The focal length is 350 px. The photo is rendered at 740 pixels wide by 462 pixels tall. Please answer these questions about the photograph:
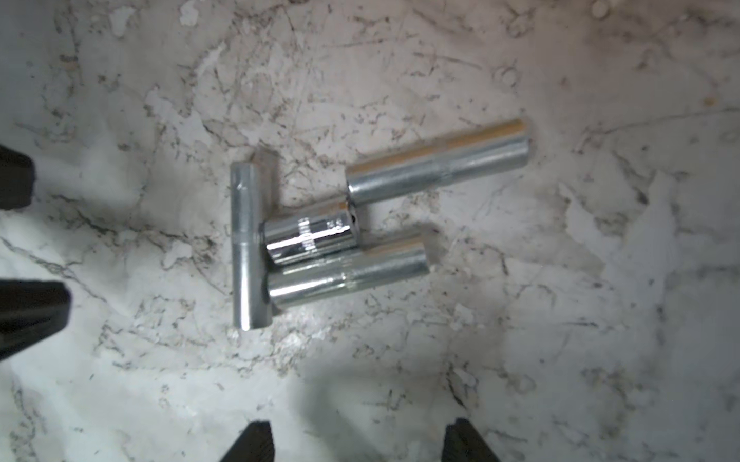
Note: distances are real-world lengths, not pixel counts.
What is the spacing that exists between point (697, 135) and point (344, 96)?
3.83 inches

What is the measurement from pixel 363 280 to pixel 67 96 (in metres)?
0.122

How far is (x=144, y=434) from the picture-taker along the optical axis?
0.119m

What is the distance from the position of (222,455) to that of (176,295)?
5.4cm

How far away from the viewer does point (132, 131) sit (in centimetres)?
11.8

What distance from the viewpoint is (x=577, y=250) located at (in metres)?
0.100

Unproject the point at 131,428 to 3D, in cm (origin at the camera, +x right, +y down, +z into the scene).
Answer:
(-8.7, 6.7, 12.0)

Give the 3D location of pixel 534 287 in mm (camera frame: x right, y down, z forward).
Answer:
(48, 16, 102)

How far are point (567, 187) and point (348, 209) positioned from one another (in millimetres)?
62

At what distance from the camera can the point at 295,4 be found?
0.109m

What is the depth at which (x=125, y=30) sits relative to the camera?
117 mm

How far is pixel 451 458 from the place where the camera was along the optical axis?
96 mm

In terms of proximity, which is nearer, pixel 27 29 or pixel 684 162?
pixel 684 162

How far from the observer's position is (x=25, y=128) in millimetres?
123

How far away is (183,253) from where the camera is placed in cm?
11.6

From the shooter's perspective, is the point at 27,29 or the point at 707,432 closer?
the point at 707,432

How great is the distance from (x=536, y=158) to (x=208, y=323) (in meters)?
0.115

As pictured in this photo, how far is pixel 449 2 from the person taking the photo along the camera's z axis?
10.3 centimetres

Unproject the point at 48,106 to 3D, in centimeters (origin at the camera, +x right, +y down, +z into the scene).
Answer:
(-11.5, -4.1, 12.2)

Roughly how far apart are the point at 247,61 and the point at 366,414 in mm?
112
